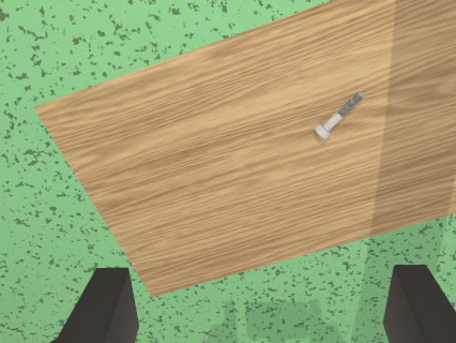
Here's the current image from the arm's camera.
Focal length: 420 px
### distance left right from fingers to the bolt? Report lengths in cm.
8 cm to the right

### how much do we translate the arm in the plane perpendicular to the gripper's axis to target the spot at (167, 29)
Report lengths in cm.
7 cm to the left, then 1 cm up

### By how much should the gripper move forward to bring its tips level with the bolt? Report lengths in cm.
26 cm

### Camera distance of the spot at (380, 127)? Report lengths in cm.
40 cm

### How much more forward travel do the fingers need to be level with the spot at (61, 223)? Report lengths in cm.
27 cm

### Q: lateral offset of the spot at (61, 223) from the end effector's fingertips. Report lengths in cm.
20 cm to the left

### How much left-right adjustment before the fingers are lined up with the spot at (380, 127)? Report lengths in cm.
12 cm to the right

